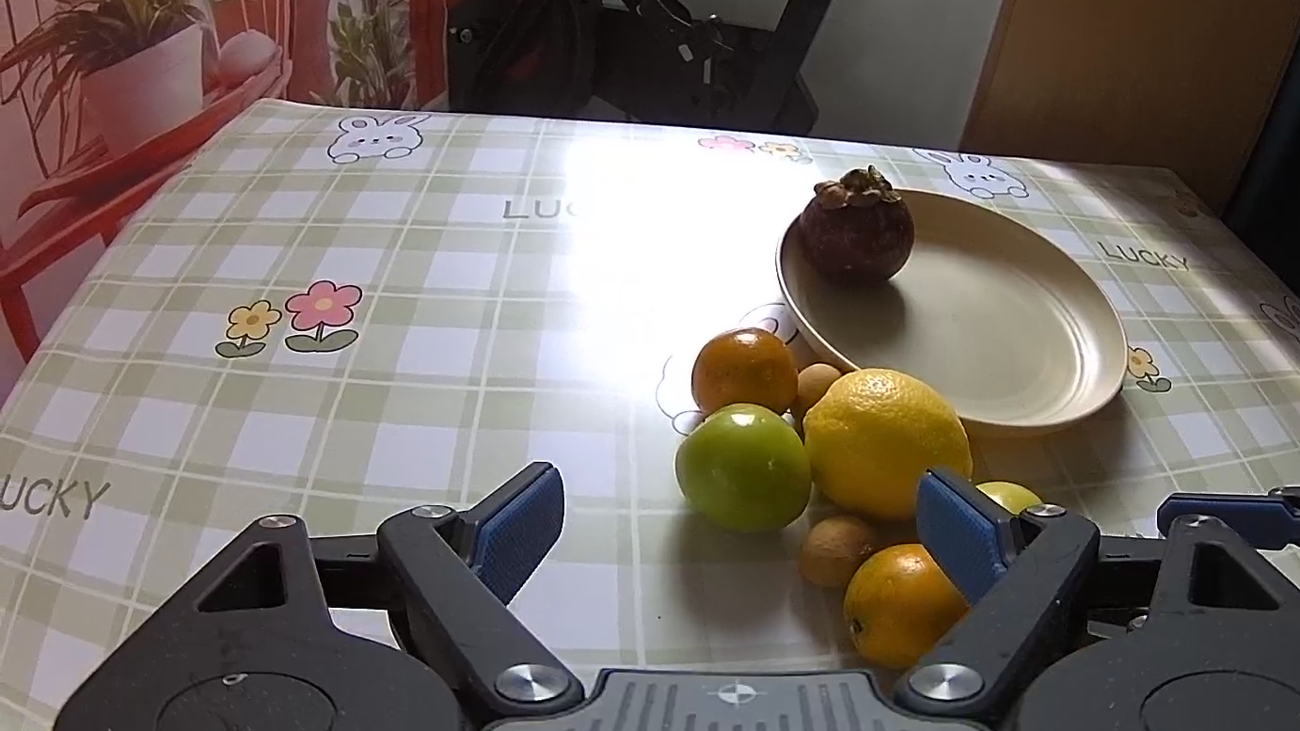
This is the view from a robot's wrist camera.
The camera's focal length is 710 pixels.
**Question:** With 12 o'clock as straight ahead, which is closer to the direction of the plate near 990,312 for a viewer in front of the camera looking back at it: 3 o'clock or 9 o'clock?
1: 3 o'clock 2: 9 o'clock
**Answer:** 2: 9 o'clock

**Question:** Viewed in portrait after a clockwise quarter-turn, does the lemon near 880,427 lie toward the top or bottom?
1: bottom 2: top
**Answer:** 1: bottom

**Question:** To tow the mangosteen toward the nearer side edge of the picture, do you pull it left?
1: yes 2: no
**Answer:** 2: no

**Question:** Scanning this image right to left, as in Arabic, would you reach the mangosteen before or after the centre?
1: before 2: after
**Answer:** 1: before

